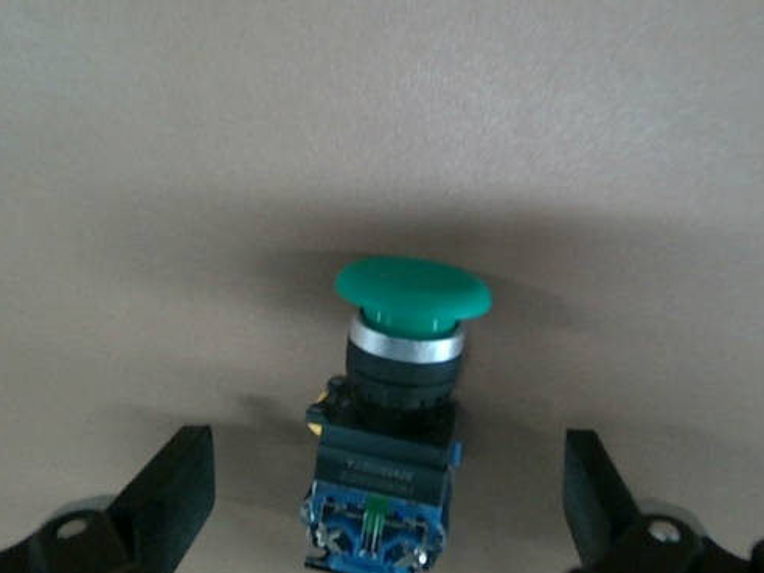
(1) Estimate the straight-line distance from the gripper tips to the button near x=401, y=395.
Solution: approx. 1.0 in
